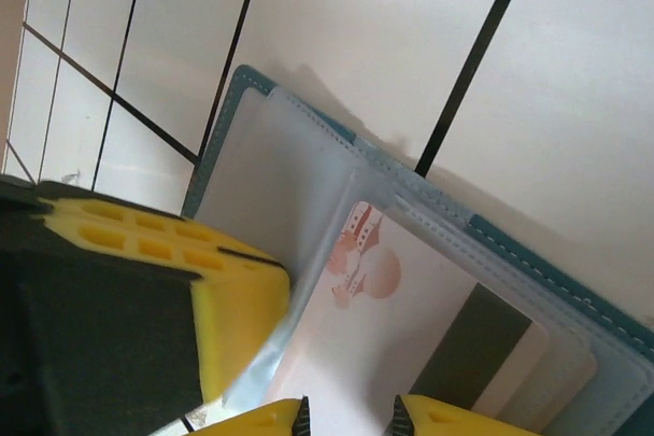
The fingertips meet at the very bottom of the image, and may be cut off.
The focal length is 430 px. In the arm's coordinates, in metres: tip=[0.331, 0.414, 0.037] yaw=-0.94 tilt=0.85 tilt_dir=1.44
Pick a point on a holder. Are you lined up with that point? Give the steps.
Holder: at (635, 431)
Spot straight below the gripper: (379, 410)
Offset right in the image ≈ 0.051 m
Offset up in the image ≈ 0.001 m
Image right, in the arm's axes = (cos(yaw), sin(yaw)) = (cos(-0.94), sin(-0.94)) = (0.590, -0.808)
Image up, in the arm's axes = (-sin(yaw), cos(yaw)) = (0.808, 0.590)
Move = offset right · image right + offset up · image up = 0.051 · (0.590, -0.808) + 0.001 · (0.808, 0.590) = (0.031, -0.041) m
Goal = tip + move = (0.331, 0.414) + (0.031, -0.041) = (0.362, 0.373) m
Length of the move = √(0.031² + (-0.041)²) = 0.051 m
Lined up (within 0.02 m)? 0.051 ≥ 0.02, so no
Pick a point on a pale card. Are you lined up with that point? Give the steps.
Pale card: at (398, 312)
Spot straight below the gripper: (379, 410)
Offset right in the image ≈ 0.007 m
Offset up in the image ≈ 0.022 m
Image right, in the arm's axes = (cos(yaw), sin(yaw)) = (cos(-0.94), sin(-0.94)) = (0.590, -0.808)
Image up, in the arm's axes = (-sin(yaw), cos(yaw)) = (0.808, 0.590)
Move = offset right · image right + offset up · image up = 0.007 · (0.590, -0.808) + 0.022 · (0.808, 0.590) = (0.022, 0.007) m
Goal = tip + move = (0.331, 0.414) + (0.022, 0.007) = (0.353, 0.421) m
Length of the move = √(0.022² + 0.007²) = 0.023 m
Lined up (within 0.02 m)? 0.023 ≥ 0.02, so no
